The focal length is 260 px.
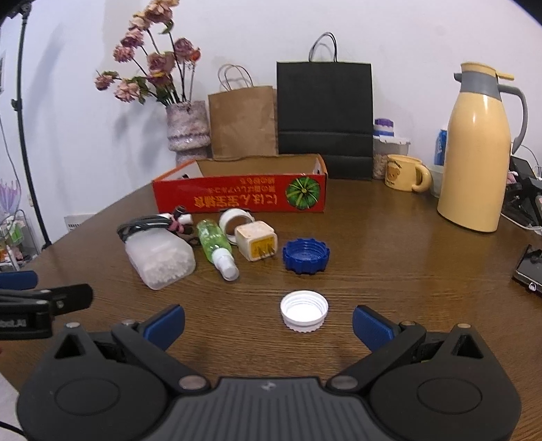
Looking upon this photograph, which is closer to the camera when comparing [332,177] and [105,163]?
[332,177]

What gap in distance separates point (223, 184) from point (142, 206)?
0.245m

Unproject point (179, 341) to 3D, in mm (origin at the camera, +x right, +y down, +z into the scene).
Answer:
(-80, 104, 197)

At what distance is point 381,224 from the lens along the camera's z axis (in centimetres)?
40.3

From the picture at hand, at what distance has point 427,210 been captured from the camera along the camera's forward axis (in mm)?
463

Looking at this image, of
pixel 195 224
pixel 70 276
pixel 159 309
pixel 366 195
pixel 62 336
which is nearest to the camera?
pixel 62 336

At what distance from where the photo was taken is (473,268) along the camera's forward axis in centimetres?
26.7

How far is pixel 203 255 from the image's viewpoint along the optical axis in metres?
0.334

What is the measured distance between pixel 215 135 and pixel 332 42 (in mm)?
472

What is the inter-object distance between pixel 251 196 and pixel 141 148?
671mm

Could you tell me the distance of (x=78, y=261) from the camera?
33.6cm

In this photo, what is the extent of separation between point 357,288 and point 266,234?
12.6 cm

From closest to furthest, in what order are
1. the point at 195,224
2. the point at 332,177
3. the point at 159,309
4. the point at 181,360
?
the point at 181,360 < the point at 159,309 < the point at 195,224 < the point at 332,177

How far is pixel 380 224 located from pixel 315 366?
295 mm

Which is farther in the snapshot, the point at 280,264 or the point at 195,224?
the point at 195,224

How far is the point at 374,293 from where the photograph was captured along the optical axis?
0.247m

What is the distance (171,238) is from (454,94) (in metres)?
0.894

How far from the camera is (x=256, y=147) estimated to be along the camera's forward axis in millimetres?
735

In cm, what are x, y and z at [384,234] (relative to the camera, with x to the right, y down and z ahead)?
(17.5, 1.9, 36.9)

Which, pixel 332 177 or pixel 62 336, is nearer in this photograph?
pixel 62 336

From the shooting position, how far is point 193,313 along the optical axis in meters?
0.232

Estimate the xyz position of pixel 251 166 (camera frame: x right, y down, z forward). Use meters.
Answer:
(-0.052, -0.141, 0.662)

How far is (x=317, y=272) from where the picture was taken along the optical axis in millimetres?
287
